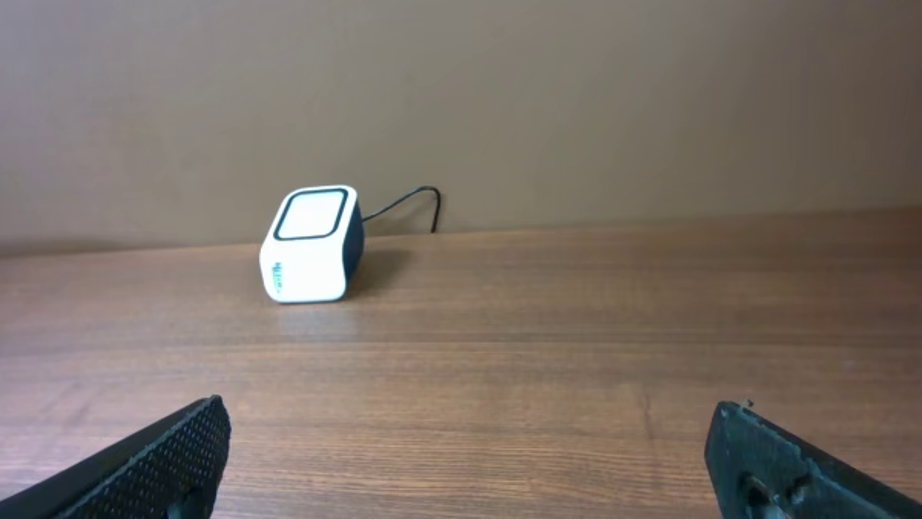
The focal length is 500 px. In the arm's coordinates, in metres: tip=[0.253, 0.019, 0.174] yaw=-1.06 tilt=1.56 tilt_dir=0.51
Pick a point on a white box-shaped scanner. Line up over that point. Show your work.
White box-shaped scanner: at (313, 241)
Spot straight below the gripper: below the image
Error right in the image ≈ -0.173 m
Error up in the image ≈ 0.381 m
Image right, in the arm's axes = (cos(yaw), sin(yaw)) = (cos(-1.06), sin(-1.06)) = (0.489, -0.872)
Image up, in the arm's axes = (-sin(yaw), cos(yaw)) = (0.872, 0.489)
Move = error right * image right + error up * image up = -0.173 * (0.489, -0.872) + 0.381 * (0.872, 0.489) = (0.248, 0.337) m
Goal = tip + move = (0.253, 0.019) + (0.248, 0.337) = (0.501, 0.356) m
Distance to move = sqrt(0.248^2 + 0.337^2) = 0.418 m
Already lined up (within 0.02 m)? 0.418 >= 0.02, so no
